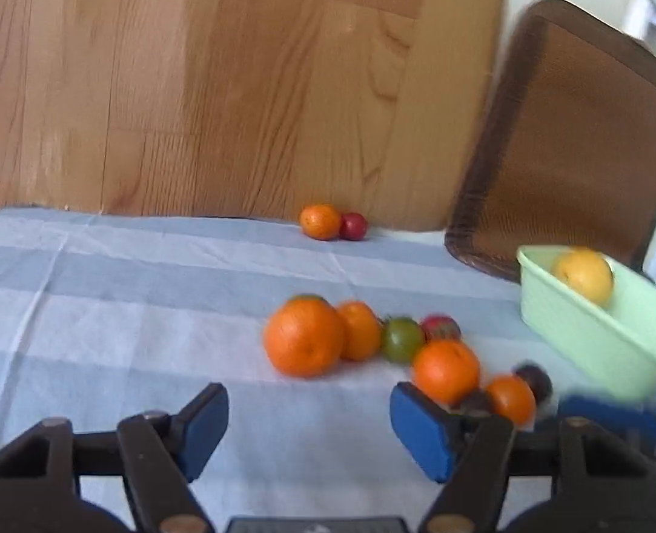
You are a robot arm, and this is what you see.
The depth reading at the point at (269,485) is 17.0 cm.
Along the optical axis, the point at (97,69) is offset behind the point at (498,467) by 26.4 cm.
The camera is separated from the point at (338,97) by 40.4 cm.
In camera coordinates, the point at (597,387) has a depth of 28.4 cm.
